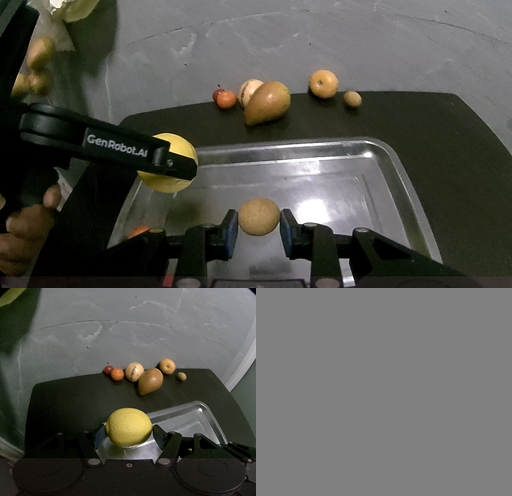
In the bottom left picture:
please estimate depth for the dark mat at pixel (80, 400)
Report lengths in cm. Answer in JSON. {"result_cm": 26.0}
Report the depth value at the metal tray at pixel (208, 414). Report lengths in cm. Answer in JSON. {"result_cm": 28.4}
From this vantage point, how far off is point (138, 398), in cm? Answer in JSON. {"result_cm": 29.1}
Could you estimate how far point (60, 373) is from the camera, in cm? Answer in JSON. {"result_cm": 27.8}
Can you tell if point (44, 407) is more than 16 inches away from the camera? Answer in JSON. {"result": false}
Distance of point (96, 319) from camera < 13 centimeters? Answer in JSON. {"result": false}
